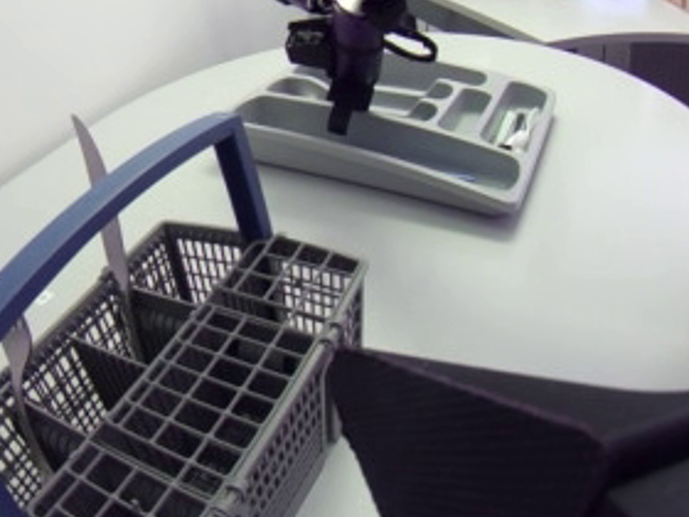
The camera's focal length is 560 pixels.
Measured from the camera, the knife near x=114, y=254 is 31.3 centimetres away.
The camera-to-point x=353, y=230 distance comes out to 54.3 centimetres.
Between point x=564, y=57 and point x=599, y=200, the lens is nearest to point x=599, y=200.
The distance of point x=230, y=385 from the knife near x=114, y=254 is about 12.2 centimetres.
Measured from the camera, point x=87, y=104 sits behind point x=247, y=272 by 49.3 centimetres.
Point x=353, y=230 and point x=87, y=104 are 53.9 centimetres apart.
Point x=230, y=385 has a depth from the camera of 25.1 centimetres.
